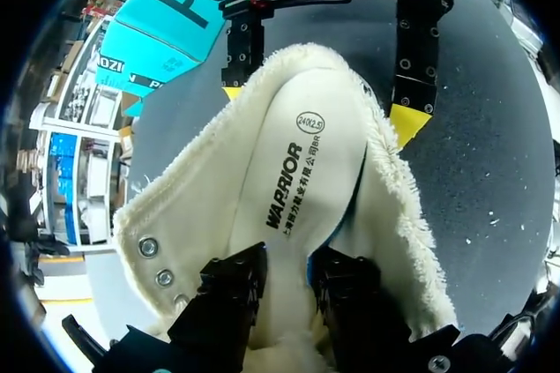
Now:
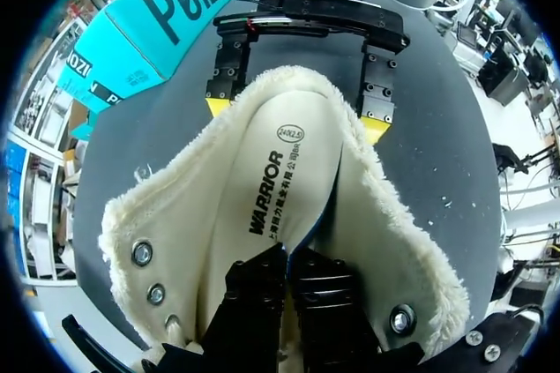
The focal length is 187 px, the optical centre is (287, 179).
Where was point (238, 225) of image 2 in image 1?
[256, 216]
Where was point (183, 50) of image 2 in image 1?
[215, 31]
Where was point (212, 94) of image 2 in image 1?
[226, 83]
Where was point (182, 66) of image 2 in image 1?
[215, 48]
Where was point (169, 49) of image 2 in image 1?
[199, 33]
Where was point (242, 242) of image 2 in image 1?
[258, 233]
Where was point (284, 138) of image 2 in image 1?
[303, 127]
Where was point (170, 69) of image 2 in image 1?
[204, 52]
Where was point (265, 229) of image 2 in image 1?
[280, 224]
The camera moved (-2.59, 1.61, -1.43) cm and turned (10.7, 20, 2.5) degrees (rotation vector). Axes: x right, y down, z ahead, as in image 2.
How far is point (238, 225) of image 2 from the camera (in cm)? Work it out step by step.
In image 1: (256, 216)
Lens distortion: small
With the camera's turn undone = (256, 216) rotated by (-10.7, -20, -2.5) degrees = (180, 266)
Parallax in x = 180 - 238 = -58 px
Pixels from centre = 180 - 287 = -107 px
Depth = (focal length * move right - pixels from centre * move ahead) / parallax = (187 * (-2.59) - (-107) * (-1.43)) / (-58) = (-484.33 - 153.01) / (-58) = -637.34 / (-58) = 11.0 cm
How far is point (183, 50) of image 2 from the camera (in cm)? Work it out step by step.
In image 1: (215, 31)
Lens distortion: too large to triangulate
Estimated depth: about 19.1 cm
